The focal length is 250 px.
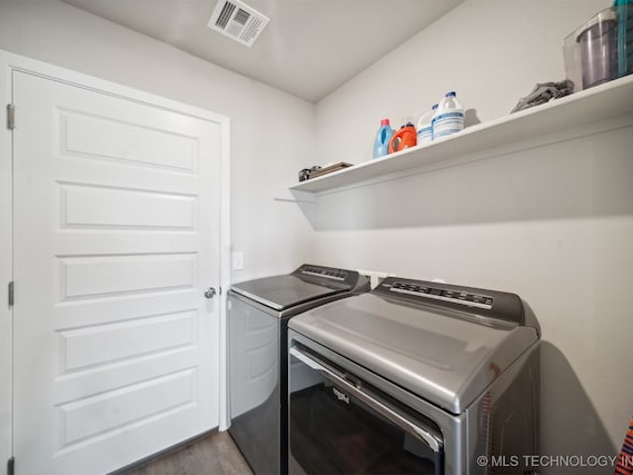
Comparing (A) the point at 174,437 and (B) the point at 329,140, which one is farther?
(B) the point at 329,140

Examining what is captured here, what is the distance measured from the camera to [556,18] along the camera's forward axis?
968 mm

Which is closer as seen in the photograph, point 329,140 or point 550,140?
point 550,140

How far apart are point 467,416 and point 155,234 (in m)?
1.73

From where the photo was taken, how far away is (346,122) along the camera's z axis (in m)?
1.99

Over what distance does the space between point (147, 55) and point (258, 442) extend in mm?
2377

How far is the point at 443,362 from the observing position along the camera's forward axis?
2.25 feet

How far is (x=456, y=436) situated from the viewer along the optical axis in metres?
0.57

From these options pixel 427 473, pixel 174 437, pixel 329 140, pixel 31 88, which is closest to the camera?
pixel 427 473

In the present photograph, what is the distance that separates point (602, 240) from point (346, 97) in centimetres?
180

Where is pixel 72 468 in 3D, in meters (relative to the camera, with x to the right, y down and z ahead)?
(-1.27, 1.22, 1.34)

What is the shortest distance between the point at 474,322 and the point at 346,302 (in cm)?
58

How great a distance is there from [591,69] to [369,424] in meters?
1.35

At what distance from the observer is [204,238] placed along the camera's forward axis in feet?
5.66

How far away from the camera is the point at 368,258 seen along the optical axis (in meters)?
1.76

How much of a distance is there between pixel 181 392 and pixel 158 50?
221 centimetres

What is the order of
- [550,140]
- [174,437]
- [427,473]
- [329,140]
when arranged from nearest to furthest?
[427,473]
[550,140]
[174,437]
[329,140]

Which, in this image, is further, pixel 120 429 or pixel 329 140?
pixel 329 140

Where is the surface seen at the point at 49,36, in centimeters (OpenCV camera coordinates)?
(-136, -103, 131)

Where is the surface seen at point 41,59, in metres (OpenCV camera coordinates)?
(-1.38, -0.90, 1.29)

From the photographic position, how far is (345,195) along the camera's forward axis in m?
1.97

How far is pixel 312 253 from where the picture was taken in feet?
7.47

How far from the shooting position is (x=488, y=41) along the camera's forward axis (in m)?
1.18
